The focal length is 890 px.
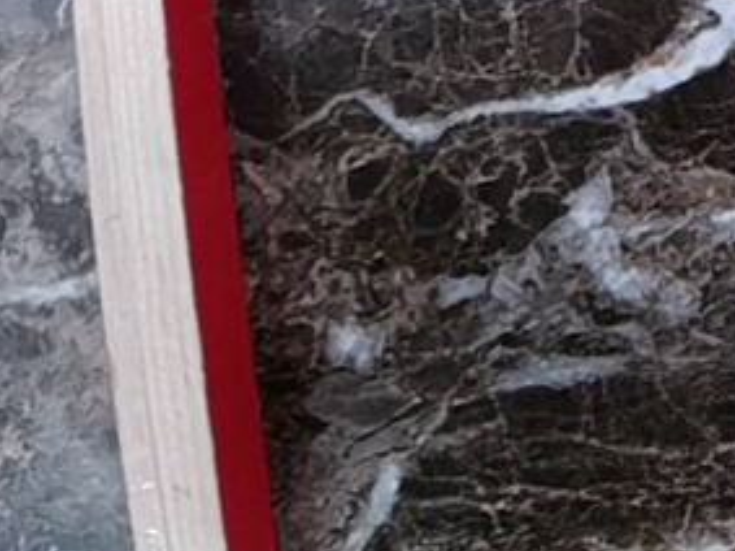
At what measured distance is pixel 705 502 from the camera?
12.7 cm

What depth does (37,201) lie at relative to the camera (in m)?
0.158

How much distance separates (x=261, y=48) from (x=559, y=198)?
0.056 meters

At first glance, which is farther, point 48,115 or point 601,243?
point 48,115

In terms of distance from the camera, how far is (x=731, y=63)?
0.128m

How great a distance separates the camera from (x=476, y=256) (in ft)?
0.451

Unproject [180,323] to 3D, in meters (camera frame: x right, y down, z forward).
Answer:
(-0.027, 0.007, 0.128)

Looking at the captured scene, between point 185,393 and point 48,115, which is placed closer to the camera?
point 185,393

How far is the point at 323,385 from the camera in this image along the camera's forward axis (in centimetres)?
14.3

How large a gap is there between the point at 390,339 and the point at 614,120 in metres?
0.049

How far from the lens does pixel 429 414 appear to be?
0.139 metres

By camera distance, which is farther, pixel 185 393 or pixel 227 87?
pixel 227 87

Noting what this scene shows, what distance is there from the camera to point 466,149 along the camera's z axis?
138 mm

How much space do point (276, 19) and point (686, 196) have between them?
7.3cm

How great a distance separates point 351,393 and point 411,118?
0.045 metres

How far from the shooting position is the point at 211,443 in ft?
0.415

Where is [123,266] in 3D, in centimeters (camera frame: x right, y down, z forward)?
(-3.7, -0.2, 13.1)

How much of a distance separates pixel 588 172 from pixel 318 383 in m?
0.054

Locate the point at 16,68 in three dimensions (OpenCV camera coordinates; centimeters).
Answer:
(-6.7, -4.1, 16.0)

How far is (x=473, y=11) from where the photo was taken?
0.454 feet

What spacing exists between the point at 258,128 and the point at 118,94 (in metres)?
0.025
